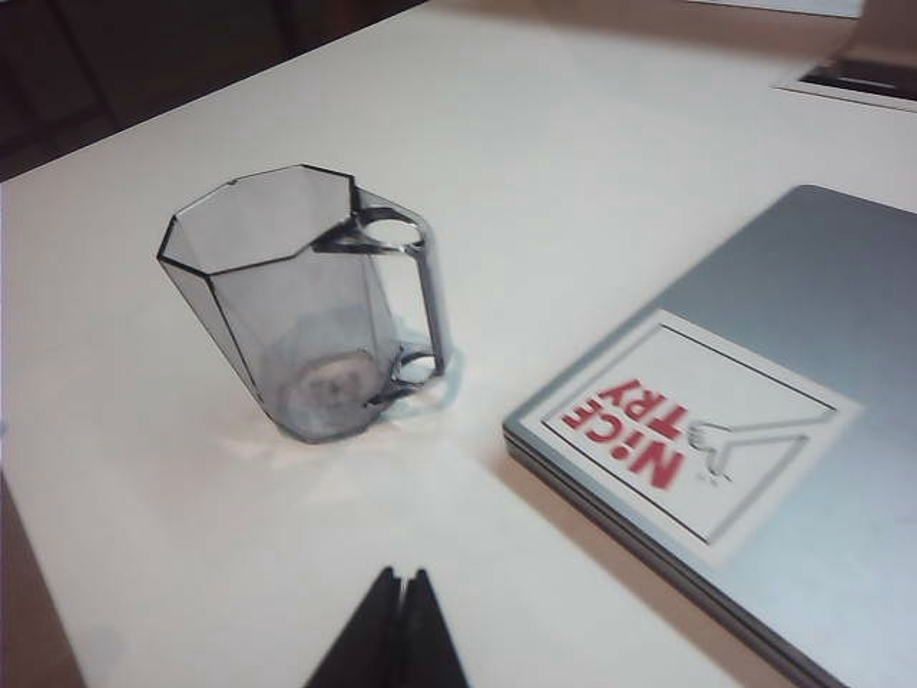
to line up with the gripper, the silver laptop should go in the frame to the left.
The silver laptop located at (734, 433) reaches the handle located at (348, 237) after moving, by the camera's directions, 14.1 cm to the left, 7.2 cm up and 0.3 cm back.
